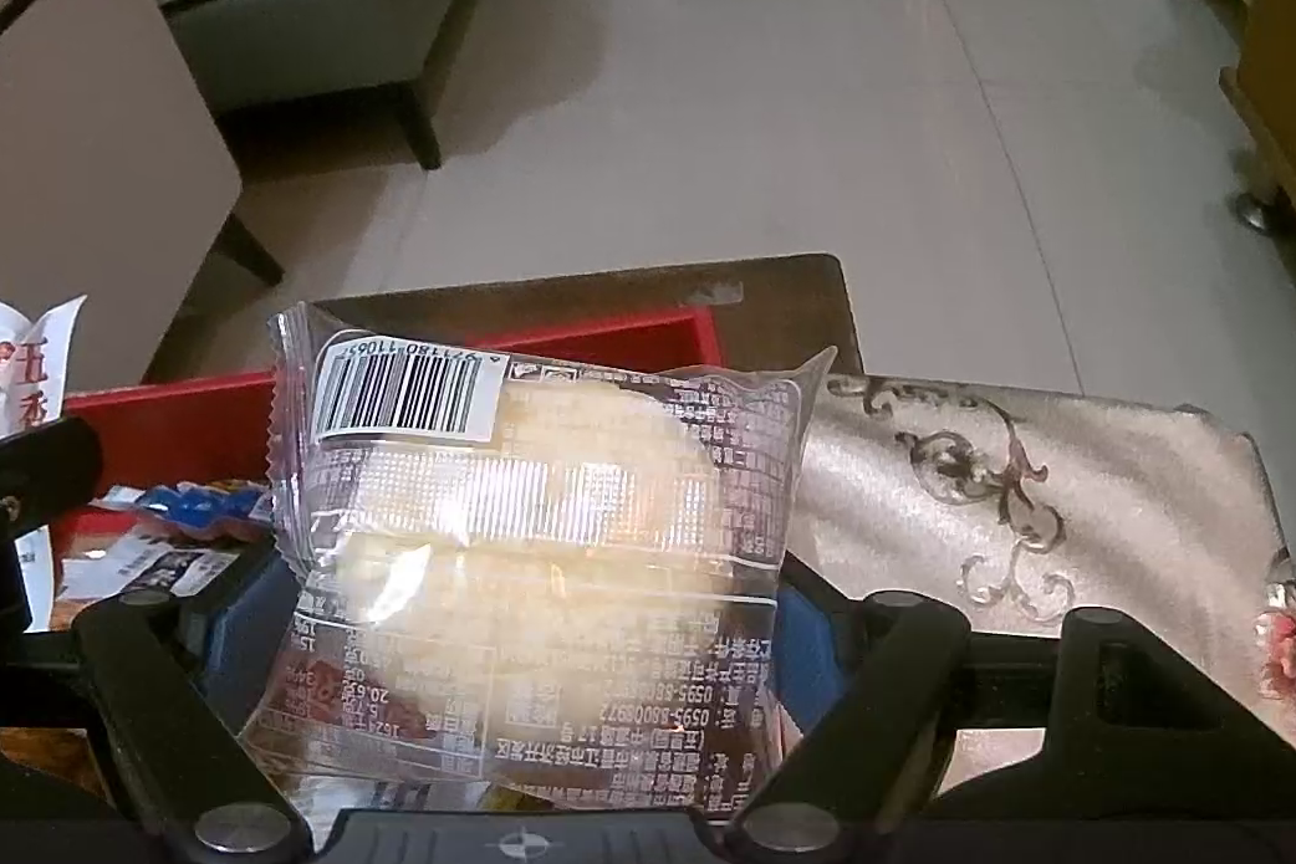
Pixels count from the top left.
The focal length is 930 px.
To bring the patterned satin cloth at (1005,505) to the barcode at (376,387), should the robot move it toward the left or the right side of the image?
1: left
2: right
-> 1
The barcode at (376,387) narrower than 2.4 centimeters?
1: No
2: Yes
-> 2
Would a robot that picked up the barcode at (376,387) and carried it to the patterned satin cloth at (1005,505) need to move it farther from the camera or closer to the camera?
1: closer
2: farther
-> 2
